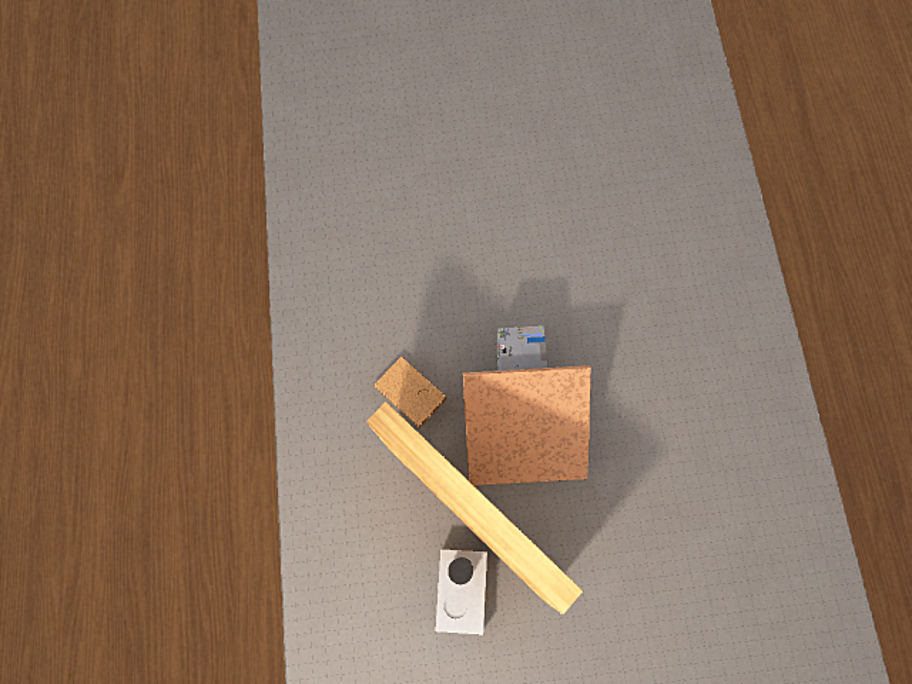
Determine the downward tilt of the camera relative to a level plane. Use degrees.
~74 degrees
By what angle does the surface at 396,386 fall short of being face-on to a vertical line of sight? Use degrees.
~0 degrees
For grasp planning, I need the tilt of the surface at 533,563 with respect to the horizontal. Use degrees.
~0 degrees
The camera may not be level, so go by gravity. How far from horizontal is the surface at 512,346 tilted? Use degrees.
~0 degrees
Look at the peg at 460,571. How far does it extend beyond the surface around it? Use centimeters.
~5 centimetres
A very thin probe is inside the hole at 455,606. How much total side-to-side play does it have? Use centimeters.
~2 centimetres
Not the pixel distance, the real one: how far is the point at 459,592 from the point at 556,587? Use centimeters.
~15 centimetres
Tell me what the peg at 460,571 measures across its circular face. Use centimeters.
~2 centimetres
